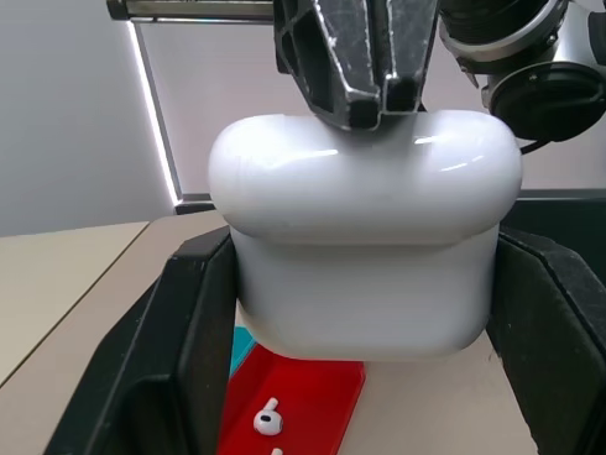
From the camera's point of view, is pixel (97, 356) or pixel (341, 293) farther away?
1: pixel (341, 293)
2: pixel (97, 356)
1
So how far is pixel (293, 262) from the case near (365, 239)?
0.016 m.
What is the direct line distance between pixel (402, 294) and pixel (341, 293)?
0.011 m.
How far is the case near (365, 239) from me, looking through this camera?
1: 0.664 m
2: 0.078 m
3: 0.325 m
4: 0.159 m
2
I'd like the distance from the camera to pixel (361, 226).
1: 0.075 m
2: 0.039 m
1
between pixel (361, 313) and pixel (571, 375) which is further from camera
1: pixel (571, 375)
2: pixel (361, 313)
2
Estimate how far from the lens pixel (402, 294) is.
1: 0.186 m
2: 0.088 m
2
